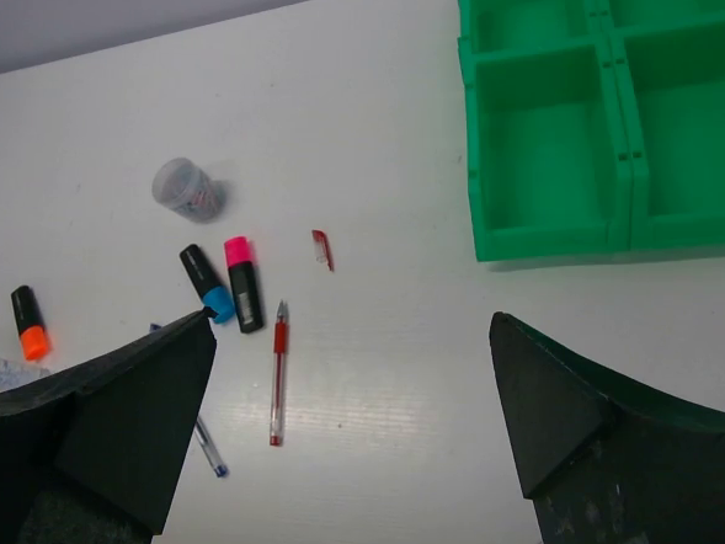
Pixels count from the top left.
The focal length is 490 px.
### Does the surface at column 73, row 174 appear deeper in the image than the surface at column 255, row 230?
yes

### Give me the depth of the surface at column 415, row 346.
~43.2 cm

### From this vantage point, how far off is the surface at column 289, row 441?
~43.4 cm

